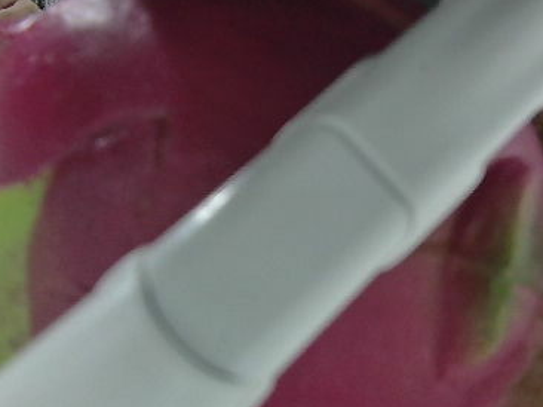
The photo places point (404, 334) at a depth of 99 millimeters.
From point (518, 315) to point (435, 95) it is 45 millimeters.
The actual distance between point (482, 311) and point (349, 5) is close to 47 millimeters.
From where the picture was taken, point (205, 293) is about 64 millimeters away.
The extra depth of point (482, 311) over point (261, 275) is 34 millimeters.
The camera is separated from point (518, 315) by 96 millimeters.
Of point (349, 5) and point (435, 95), the shallower in depth is point (435, 95).
